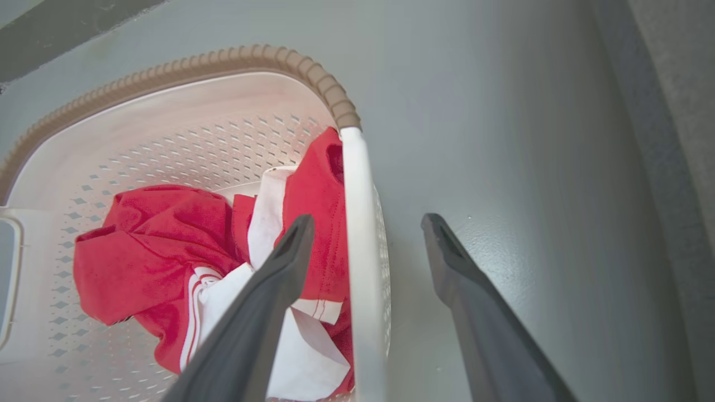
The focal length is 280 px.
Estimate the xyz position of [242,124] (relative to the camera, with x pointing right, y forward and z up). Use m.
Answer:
(-0.086, 0.207, 0.058)

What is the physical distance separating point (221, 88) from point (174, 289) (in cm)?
15.7

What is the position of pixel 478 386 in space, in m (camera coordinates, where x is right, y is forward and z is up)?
(0.028, 0.061, -0.042)

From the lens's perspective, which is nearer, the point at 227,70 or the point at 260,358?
the point at 260,358

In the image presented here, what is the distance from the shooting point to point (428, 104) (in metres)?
0.269

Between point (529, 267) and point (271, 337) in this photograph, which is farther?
point (529, 267)

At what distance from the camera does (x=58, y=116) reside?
17.9cm

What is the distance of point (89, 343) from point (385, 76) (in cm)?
35.9

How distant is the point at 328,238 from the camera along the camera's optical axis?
18.0 cm

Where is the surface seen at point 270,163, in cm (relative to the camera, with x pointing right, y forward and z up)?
(-7.7, 24.6, 3.3)

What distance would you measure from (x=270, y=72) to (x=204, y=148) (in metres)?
0.105

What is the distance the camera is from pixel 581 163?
218 mm

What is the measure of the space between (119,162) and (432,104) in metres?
0.285

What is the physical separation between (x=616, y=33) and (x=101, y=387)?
1.507 feet

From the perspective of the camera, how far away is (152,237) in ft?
0.680

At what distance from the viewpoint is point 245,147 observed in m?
0.229

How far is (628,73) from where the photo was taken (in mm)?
164

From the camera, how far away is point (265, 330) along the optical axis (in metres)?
0.070

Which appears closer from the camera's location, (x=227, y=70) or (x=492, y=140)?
(x=227, y=70)

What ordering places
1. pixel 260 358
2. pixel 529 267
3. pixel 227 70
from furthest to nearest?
pixel 529 267
pixel 227 70
pixel 260 358

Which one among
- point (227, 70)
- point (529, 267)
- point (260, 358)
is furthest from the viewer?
point (529, 267)

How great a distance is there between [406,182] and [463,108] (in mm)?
89

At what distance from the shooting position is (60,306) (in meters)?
0.210
